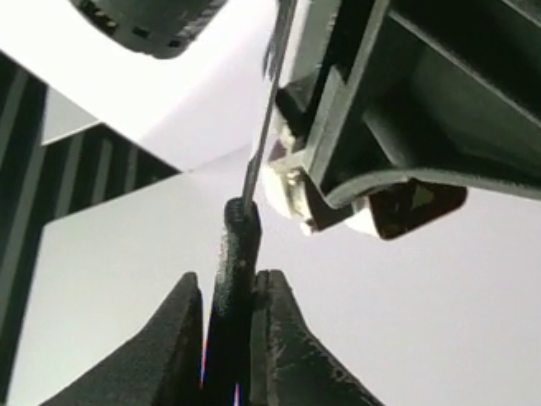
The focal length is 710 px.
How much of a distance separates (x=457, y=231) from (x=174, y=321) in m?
0.646

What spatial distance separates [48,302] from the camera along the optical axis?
985 mm

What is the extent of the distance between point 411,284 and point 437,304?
1.48 inches

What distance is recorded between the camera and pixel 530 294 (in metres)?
0.655

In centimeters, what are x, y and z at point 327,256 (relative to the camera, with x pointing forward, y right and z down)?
(80.9, 6.4, 6.0)

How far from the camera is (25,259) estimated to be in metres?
1.461

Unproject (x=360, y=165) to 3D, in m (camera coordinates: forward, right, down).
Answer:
(0.179, 0.023, -0.010)

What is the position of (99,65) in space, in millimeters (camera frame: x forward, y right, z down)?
(806, -196, -158)

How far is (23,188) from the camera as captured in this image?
1558 mm

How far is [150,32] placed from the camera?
23.4cm

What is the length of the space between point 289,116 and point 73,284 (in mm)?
847

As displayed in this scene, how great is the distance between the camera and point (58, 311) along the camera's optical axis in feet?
3.164

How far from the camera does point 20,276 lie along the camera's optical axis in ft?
4.692

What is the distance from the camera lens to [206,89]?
0.866 metres

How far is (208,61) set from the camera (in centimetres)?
81.9

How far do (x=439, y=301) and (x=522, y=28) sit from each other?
603mm
